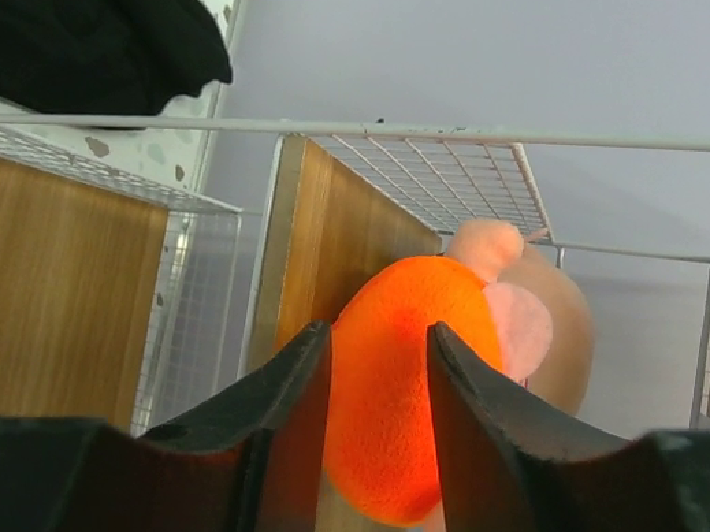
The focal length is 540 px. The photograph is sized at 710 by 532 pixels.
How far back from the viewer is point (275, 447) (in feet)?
0.231

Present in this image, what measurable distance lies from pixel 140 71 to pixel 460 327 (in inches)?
12.97

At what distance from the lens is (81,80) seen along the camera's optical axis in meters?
0.343

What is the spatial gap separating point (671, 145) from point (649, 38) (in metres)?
0.353

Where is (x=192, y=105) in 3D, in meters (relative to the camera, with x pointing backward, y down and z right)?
(-0.472, -0.139, -0.141)

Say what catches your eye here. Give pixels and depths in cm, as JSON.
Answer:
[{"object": "wooden board", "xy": [43, 281], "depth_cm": 35.5}]

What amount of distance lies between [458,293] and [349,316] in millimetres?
38

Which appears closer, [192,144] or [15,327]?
[15,327]

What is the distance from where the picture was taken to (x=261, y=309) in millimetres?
180

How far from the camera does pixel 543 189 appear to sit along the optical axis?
0.416m

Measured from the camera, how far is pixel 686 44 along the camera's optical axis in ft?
1.326

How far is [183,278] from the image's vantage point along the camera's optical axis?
1.527ft

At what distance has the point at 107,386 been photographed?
411 mm

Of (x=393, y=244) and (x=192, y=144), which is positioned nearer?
(x=393, y=244)

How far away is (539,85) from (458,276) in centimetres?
32.5

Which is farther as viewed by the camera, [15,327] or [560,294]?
[15,327]

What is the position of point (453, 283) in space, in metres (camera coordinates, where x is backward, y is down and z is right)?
(-0.174, 0.006, 0.032)

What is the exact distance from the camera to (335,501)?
8.97 inches
